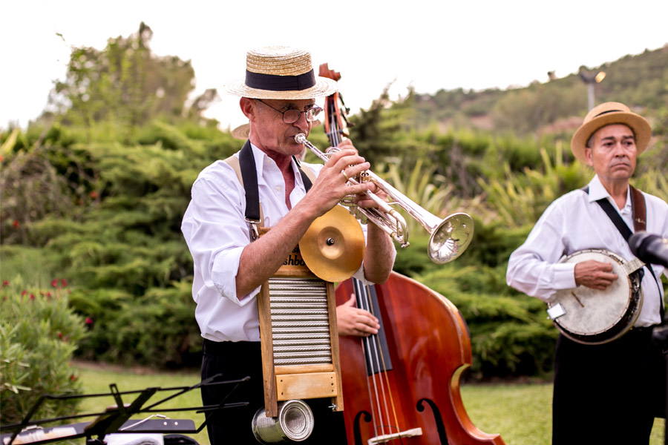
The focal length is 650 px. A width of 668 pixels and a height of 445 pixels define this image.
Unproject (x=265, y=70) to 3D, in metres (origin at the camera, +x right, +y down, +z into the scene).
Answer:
(-0.28, -0.63, 2.67)

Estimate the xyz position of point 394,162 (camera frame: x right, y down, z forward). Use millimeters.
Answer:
(951, -951, 10203)

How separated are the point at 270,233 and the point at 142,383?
5075 millimetres

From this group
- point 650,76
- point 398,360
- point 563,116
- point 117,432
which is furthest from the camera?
point 563,116

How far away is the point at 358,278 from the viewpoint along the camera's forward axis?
10.1ft

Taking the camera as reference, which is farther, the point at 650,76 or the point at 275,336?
the point at 650,76

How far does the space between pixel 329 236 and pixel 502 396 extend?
184 inches

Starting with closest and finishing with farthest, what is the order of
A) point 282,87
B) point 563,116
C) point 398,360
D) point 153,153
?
point 282,87 < point 398,360 < point 153,153 < point 563,116

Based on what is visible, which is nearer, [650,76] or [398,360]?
[398,360]

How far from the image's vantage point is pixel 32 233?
942 cm

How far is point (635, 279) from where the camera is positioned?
3.72 meters

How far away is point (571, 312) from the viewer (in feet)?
12.7

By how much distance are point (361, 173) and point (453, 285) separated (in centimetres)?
501

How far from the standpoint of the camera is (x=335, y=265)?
8.64 ft

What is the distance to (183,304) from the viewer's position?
23.8 ft

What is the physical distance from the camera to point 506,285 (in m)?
7.49

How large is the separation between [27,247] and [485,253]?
6.39m

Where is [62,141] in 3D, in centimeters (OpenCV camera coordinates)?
(-424, -127, 1014)

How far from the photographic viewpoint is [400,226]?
257 centimetres

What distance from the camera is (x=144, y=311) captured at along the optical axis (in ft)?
24.2

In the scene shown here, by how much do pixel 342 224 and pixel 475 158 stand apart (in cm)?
1270

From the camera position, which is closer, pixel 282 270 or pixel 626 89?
pixel 282 270

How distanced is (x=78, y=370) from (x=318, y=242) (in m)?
4.32
